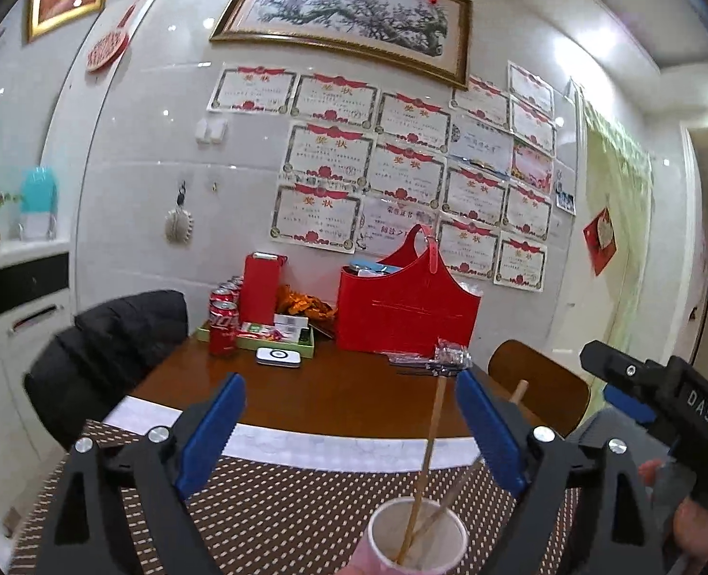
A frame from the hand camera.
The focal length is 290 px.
<question>What's the distance to the surface at x=380, y=476 from the camera position?</question>
<answer>~343 mm</answer>
<question>In terms of depth, which comes first from the camera: the surface at x=476, y=226 or the red bag at pixel x=405, y=309?</question>
<answer>the red bag at pixel x=405, y=309</answer>
<question>In this picture, how far from the camera is the brown polka-dot tablecloth at pixel x=276, y=513?</question>
<answer>~249 mm</answer>
<question>Who is nearer to the camera, the wooden table at pixel x=336, y=399 or the red box at pixel x=261, y=286?</question>
<answer>the wooden table</answer>
<question>From where this photo was taken, how far away is the green tray at pixel x=261, y=336?</question>
<answer>~698 mm</answer>
<question>What is the depth value of the surface at x=219, y=439?</question>
<answer>~81 mm</answer>
